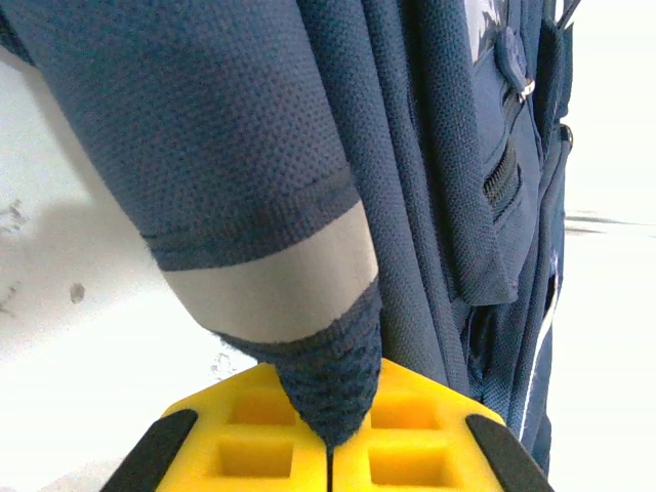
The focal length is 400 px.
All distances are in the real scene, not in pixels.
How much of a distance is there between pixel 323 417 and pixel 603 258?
748 mm

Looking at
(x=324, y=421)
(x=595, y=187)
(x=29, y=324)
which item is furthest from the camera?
(x=595, y=187)

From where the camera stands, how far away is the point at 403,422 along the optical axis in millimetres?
71

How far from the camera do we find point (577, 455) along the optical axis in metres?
0.550

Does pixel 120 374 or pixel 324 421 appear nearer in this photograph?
pixel 324 421

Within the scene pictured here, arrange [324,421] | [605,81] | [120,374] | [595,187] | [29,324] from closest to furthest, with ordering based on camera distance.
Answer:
[324,421] → [29,324] → [120,374] → [605,81] → [595,187]

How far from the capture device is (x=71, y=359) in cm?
10.7

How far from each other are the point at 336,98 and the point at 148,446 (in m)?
0.070

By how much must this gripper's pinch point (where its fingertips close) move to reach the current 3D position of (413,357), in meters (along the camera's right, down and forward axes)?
(0.022, 0.001, 0.012)

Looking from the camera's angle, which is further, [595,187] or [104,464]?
[595,187]

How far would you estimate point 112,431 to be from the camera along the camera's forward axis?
0.387 ft

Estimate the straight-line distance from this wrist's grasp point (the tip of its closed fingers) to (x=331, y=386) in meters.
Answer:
0.041

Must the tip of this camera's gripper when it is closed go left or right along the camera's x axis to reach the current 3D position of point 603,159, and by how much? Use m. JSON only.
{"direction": "right", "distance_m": 0.390}

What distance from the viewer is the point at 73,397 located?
4.26 inches

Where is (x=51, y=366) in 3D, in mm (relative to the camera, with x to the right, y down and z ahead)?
(-71, 32, 103)

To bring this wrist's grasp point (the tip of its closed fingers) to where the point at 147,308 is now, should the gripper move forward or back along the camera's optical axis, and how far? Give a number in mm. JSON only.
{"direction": "forward", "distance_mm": 27}

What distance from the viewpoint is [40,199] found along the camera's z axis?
97 mm

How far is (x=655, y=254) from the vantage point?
61.9cm

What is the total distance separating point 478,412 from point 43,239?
10.4 centimetres

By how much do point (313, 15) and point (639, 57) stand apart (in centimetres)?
50.1

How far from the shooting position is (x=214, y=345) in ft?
0.476

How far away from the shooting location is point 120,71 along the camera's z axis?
1.74 inches

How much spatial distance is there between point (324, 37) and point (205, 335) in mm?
105

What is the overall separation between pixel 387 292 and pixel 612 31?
47.6 cm

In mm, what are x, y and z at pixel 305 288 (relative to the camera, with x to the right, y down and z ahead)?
(-3, 6, 52)

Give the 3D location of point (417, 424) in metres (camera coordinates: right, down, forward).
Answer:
(0.016, 0.031, 0.069)
